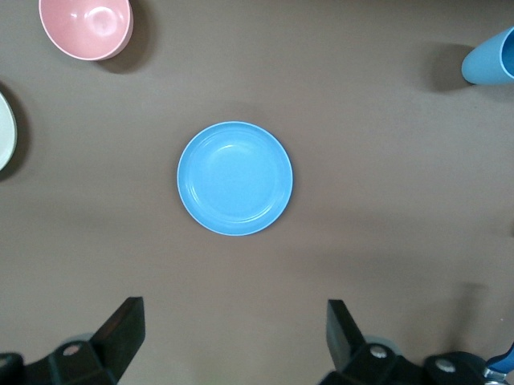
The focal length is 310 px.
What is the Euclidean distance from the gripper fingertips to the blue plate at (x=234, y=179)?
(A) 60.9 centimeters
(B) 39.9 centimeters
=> B
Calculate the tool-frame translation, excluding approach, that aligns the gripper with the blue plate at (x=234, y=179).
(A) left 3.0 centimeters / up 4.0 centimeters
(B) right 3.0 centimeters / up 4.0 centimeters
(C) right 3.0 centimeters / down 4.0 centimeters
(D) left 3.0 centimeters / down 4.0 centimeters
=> A
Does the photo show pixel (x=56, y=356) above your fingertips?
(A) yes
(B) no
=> B
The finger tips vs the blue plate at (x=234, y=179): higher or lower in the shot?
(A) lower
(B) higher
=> A
